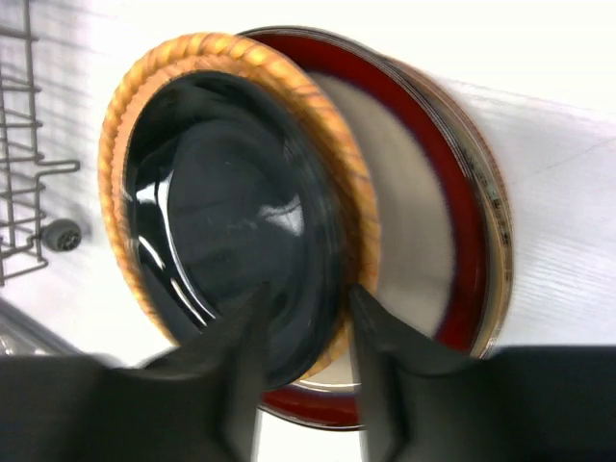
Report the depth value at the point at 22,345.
537 millimetres
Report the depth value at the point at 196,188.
185 millimetres
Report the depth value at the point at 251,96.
148 millimetres
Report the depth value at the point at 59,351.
507 millimetres
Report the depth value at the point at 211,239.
189 millimetres
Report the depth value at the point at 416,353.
79 millimetres
